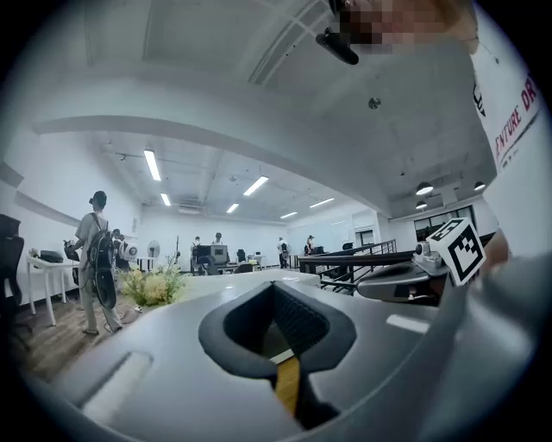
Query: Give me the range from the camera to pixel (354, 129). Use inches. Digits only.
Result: 83.8
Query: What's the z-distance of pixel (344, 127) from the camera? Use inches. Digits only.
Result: 82.6
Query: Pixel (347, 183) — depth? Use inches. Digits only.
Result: 80.6
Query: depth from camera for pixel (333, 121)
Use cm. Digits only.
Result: 198.6
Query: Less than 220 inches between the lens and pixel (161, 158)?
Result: yes
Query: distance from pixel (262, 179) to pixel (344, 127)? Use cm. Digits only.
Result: 210.5
